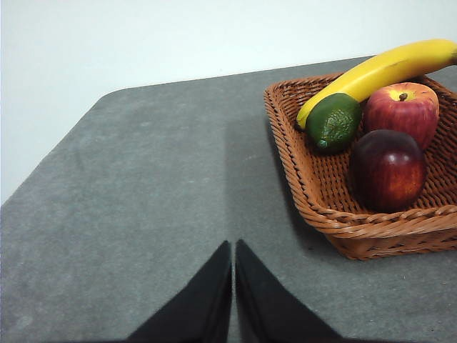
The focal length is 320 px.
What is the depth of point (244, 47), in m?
0.679
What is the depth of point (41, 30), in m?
0.643
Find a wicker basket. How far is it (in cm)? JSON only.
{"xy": [362, 234], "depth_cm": 20.3}
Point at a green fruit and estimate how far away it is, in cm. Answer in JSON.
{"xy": [333, 119], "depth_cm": 34.1}
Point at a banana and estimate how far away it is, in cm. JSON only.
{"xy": [421, 57], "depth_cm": 36.2}
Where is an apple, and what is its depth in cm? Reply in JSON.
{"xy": [405, 106], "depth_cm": 30.6}
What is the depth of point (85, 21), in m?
0.638
